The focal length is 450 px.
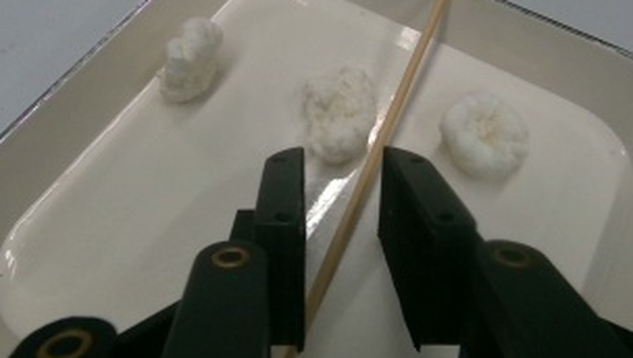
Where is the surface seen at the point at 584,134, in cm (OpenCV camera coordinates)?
(7.6, -1.3, 13.1)

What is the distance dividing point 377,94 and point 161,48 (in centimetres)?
6.7

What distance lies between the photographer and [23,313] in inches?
4.25

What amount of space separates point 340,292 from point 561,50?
9.0cm

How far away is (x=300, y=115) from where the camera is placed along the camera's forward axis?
131mm

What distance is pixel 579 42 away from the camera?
0.405 feet

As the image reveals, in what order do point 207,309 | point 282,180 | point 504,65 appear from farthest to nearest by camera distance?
point 504,65, point 282,180, point 207,309

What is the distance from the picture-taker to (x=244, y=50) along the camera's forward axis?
0.461 feet

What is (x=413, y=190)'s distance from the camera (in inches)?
3.16

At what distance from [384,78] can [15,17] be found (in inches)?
5.01

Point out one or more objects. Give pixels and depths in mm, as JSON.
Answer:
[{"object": "tray", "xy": [63, 134], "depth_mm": 119}]

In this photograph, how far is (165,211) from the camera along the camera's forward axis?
0.391 feet

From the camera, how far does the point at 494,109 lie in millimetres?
121

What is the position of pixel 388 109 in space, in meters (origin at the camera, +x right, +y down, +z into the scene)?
(0.021, -0.021, 0.133)

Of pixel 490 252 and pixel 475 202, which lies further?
pixel 475 202

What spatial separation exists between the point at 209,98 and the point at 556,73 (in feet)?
0.333

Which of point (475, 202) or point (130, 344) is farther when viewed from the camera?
point (475, 202)

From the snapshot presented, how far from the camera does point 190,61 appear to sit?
0.389 feet
